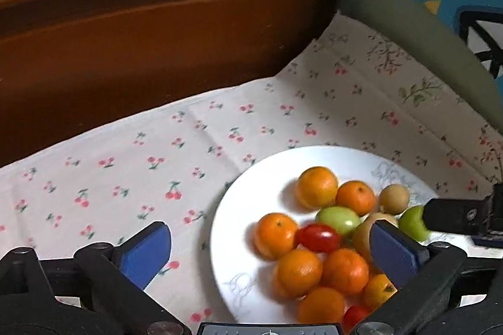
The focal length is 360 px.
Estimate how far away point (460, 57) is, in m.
0.291
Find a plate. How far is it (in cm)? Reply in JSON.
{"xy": [264, 190], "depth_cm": 28.5}
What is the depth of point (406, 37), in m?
0.343
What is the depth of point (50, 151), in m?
0.286
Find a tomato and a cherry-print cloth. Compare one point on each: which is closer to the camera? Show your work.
Tomato: at (319, 238), depth ≈ 23.4 cm
Cherry-print cloth: at (354, 90), depth ≈ 37.4 cm
Depths: 23.4 < 37.4
Closer: tomato
